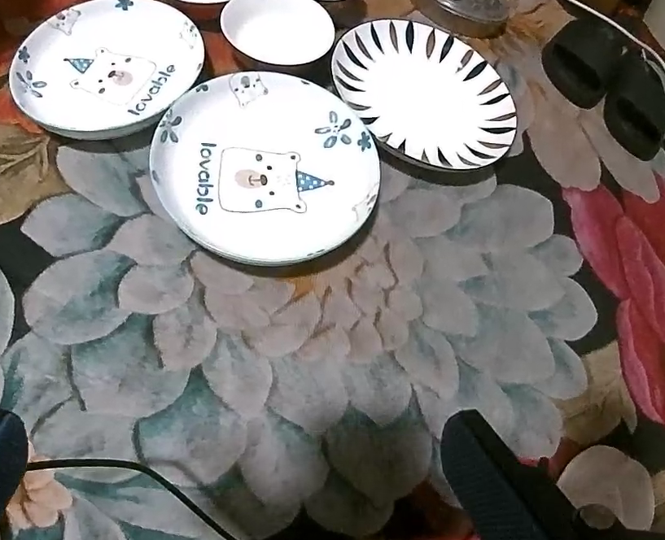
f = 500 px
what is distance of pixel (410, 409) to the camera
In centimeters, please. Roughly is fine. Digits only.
37

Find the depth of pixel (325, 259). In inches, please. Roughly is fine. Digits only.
16

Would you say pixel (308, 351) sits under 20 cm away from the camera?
Nope

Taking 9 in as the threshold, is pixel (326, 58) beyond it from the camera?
Yep

